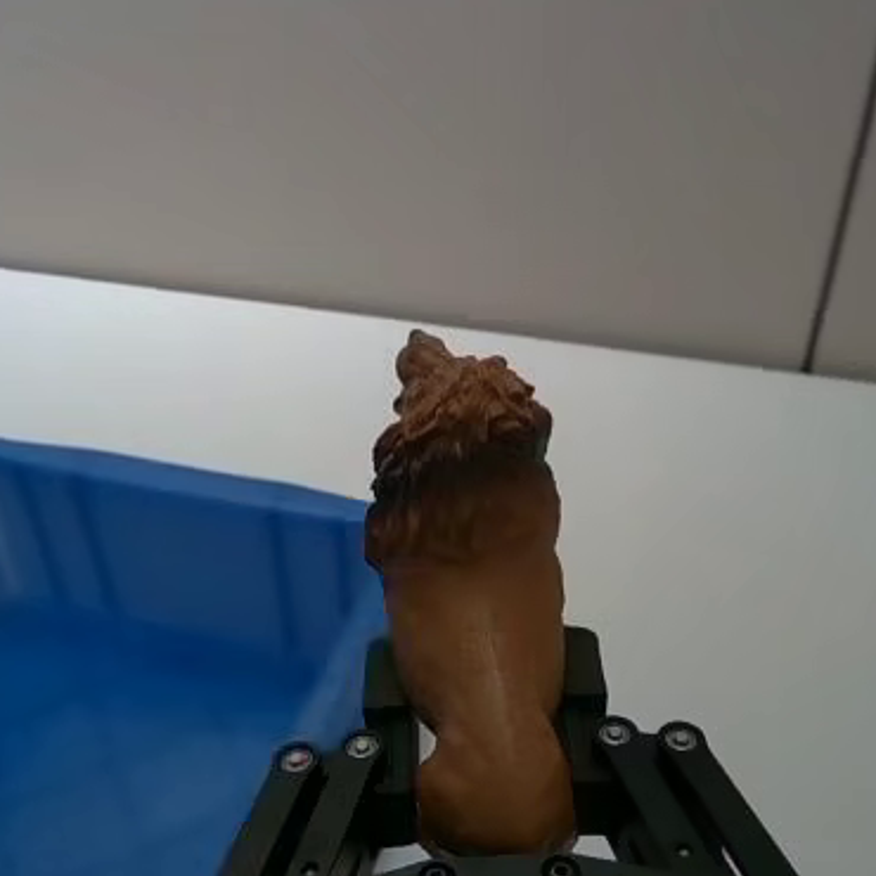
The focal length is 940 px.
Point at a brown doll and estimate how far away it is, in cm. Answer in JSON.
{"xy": [462, 529], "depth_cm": 15.1}
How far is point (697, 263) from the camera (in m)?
0.51
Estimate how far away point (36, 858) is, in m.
0.28
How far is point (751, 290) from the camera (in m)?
0.51
